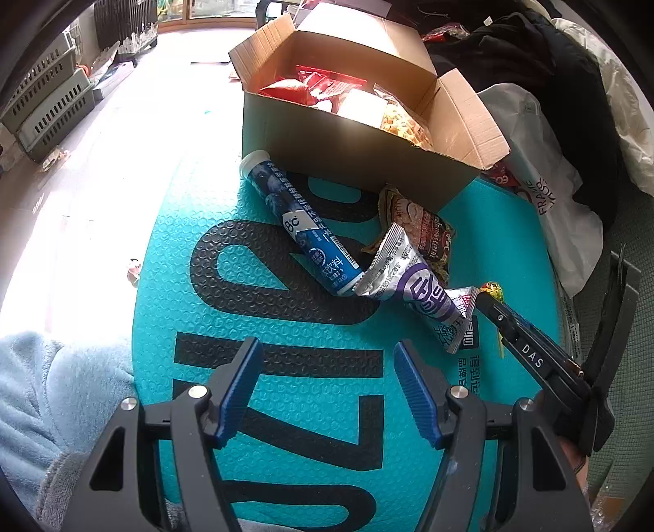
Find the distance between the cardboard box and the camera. 0.193 metres or so.
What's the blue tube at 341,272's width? Roughly 0.027 metres.
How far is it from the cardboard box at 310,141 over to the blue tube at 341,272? Roughly 0.116 metres.
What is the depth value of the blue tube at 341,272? I'd estimate 0.191 metres.
